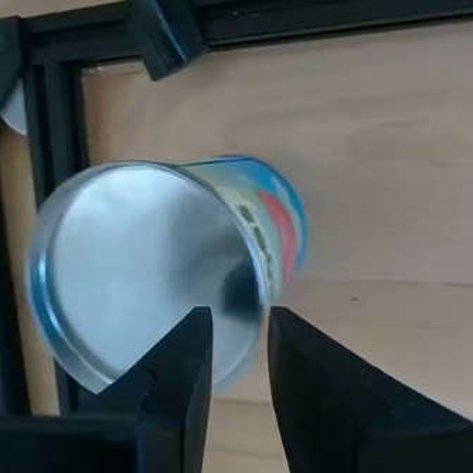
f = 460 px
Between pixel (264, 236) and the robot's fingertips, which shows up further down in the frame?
the robot's fingertips
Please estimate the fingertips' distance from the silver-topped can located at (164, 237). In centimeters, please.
~3.0 centimeters
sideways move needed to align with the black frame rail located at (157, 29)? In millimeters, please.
25 millimeters to the left
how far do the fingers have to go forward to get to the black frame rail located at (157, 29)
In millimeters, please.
~99 millimeters
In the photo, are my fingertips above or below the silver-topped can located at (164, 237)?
below
